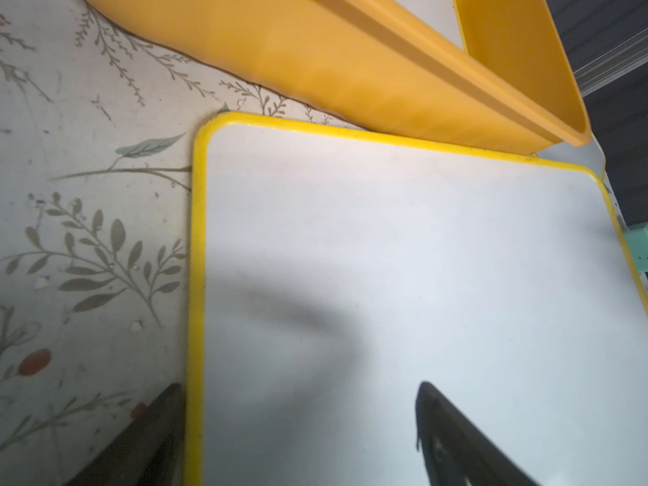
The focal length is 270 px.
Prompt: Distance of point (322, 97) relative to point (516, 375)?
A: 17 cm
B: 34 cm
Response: A

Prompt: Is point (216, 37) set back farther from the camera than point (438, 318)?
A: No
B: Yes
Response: A

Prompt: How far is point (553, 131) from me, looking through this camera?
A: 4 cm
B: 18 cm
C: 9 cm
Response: B

